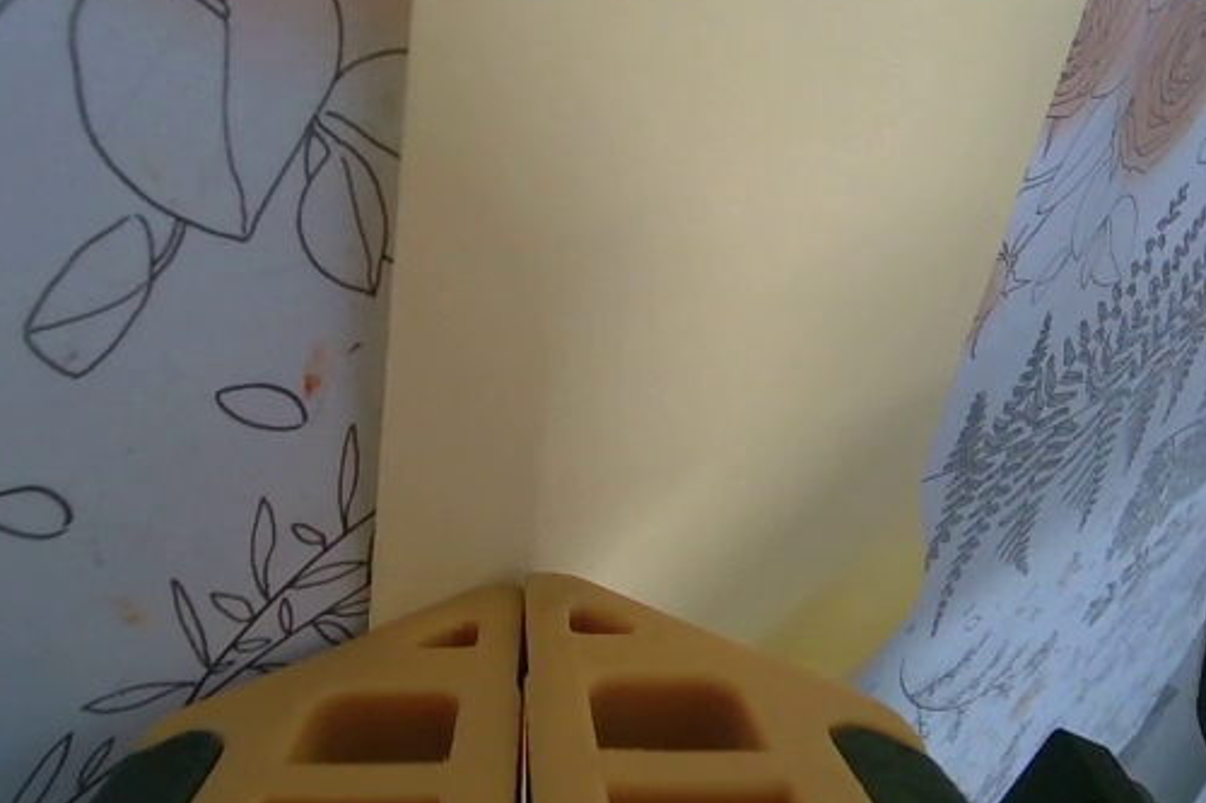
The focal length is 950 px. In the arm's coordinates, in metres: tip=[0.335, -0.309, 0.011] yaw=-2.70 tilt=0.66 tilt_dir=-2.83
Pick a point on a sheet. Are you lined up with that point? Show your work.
Sheet: at (707, 223)
Going straight down, the gripper lands at: (514, 617)
Offset right in the image ≈ 0.022 m
Offset up in the image ≈ 0.038 m
Image right, in the arm's axes = (cos(yaw), sin(yaw)) = (cos(-2.70), sin(-2.70)) = (-0.904, -0.427)
Image up, in the arm's axes = (-sin(yaw), cos(yaw)) = (0.427, -0.904)
Move = offset right × image right + offset up × image up = 0.022 × (-0.904, -0.427) + 0.038 × (0.427, -0.904) = (-0.004, -0.044) m
New position = tip + move = (0.335, -0.309) + (-0.004, -0.044) = (0.331, -0.353) m
Distance to move = √((-0.004)² + (-0.044)²) = 0.044 m
Lined up (within 0.02 m)? 0.044 ≥ 0.02, so no
